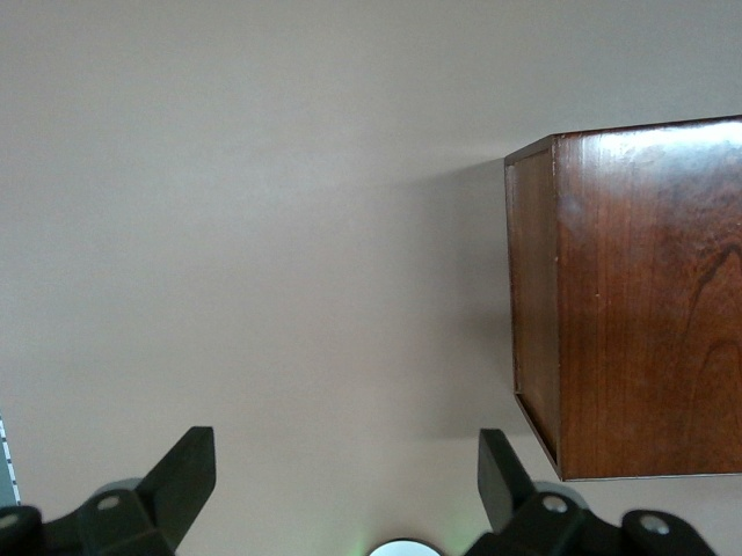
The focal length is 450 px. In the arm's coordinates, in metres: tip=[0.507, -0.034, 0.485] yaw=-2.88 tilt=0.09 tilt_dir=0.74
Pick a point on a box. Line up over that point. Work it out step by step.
Box: at (624, 217)
Where the gripper would land: (396, 281)
Offset right in the picture ≈ 0.216 m
Offset up in the picture ≈ 0.086 m
Picture right, in the arm's axes = (cos(yaw), sin(yaw)) = (cos(-2.88), sin(-2.88)) = (-0.966, -0.259)
Picture up, in the arm's axes = (-sin(yaw), cos(yaw)) = (0.259, -0.966)
Move = offset right * picture right + offset up * picture up = 0.216 * (-0.966, -0.259) + 0.086 * (0.259, -0.966) = (-0.186, -0.139) m
Target = tip + move = (0.507, -0.034) + (-0.186, -0.139) = (0.321, -0.173) m
Length of the move = sqrt((-0.186)^2 + (-0.139)^2) = 0.232 m
Lined up before moving (within 0.02 m)? 0.232 >= 0.02, so no
